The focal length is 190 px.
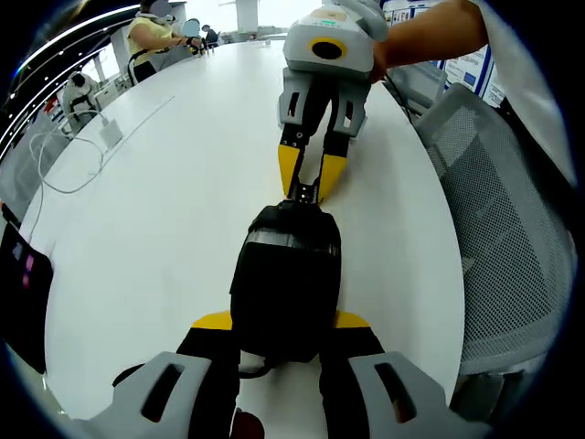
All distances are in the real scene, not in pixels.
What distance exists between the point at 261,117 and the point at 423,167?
0.270 meters

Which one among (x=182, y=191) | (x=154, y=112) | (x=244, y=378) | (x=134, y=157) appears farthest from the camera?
(x=154, y=112)

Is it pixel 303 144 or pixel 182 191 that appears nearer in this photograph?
pixel 303 144

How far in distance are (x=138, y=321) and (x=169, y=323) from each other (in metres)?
0.039

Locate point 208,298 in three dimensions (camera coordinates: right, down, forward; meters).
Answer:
(-0.065, 0.065, 0.143)

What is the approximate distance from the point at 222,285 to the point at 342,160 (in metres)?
0.155

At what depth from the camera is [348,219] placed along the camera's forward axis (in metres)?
0.184

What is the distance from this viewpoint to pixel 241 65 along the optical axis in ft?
1.712

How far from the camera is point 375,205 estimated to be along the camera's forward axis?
19.4 cm

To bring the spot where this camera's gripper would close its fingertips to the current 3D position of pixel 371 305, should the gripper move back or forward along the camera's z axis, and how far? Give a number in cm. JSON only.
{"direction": "forward", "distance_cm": 2.7}

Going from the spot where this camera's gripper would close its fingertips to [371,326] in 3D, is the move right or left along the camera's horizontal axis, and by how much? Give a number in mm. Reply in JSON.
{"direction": "right", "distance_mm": 67}

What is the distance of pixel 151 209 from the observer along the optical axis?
0.610ft

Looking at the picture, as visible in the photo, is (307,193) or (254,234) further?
(307,193)

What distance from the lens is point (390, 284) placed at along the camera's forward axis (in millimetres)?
151

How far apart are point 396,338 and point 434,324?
5.0 centimetres

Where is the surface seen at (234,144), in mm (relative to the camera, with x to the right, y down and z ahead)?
(-72, -106, 243)

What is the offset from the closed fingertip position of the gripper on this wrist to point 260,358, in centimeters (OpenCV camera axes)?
(-2.4, 4.3, 0.1)

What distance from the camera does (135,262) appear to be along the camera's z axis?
0.153 m

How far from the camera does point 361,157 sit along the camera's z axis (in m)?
0.234

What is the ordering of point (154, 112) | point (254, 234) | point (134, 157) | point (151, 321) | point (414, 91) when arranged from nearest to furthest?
point (254, 234) < point (151, 321) < point (134, 157) < point (154, 112) < point (414, 91)

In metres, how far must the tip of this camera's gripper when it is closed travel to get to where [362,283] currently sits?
0.072

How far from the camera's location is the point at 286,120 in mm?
167

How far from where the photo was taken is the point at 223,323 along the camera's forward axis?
8.6 centimetres

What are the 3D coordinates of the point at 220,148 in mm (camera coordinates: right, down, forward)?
(-90, -99, 238)

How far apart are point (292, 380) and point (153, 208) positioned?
0.224 metres

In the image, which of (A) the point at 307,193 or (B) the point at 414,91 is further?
(B) the point at 414,91

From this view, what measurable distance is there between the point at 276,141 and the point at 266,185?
0.266ft
